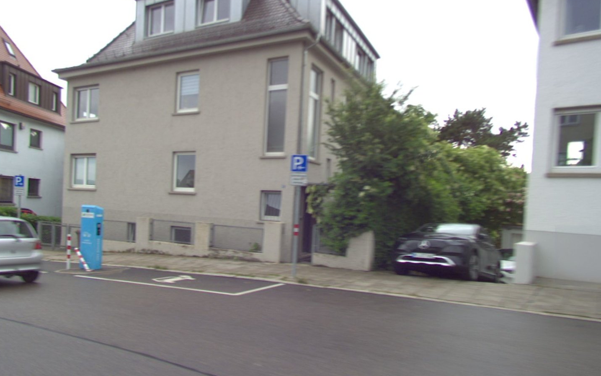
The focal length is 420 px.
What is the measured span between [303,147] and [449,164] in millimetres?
4590

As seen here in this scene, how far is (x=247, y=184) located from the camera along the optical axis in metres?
14.5

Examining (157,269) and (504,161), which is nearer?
(157,269)

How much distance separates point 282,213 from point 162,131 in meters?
5.71

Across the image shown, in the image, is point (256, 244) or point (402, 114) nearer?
point (402, 114)

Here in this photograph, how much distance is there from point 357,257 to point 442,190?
479 centimetres

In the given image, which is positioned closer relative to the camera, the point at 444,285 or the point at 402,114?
the point at 444,285

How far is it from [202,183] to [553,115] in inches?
421

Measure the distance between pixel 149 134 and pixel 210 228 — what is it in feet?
17.2

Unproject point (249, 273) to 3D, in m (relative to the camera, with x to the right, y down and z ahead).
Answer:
(-1.32, 2.15, 10.56)

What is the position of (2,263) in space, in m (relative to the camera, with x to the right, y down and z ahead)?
(-5.51, 1.33, 7.14)

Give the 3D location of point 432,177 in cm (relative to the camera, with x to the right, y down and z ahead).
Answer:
(404, -30, 1354)

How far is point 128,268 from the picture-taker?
1188 centimetres

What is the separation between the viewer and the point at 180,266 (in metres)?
12.0

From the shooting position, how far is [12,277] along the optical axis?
24.4 feet

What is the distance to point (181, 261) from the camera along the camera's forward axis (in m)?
13.1

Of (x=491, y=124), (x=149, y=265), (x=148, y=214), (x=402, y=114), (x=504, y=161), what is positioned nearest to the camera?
(x=402, y=114)

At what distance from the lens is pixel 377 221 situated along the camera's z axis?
38.3ft

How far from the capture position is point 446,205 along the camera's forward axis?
15.1 metres

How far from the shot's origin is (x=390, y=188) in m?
11.4

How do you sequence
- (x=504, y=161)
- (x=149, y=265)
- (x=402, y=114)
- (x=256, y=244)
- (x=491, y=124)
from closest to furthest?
1. (x=402, y=114)
2. (x=149, y=265)
3. (x=256, y=244)
4. (x=504, y=161)
5. (x=491, y=124)

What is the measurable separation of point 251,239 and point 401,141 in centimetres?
576

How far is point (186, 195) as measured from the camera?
15573 millimetres
